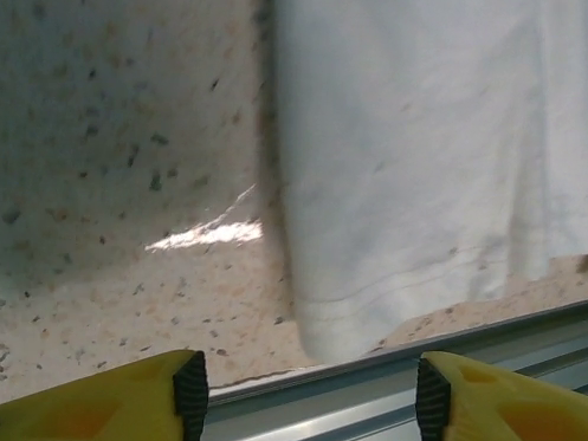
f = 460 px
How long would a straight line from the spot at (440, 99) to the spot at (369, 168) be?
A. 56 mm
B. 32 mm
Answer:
B
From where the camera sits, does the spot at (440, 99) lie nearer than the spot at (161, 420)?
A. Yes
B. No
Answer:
B
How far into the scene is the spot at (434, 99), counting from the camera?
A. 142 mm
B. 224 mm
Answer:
A
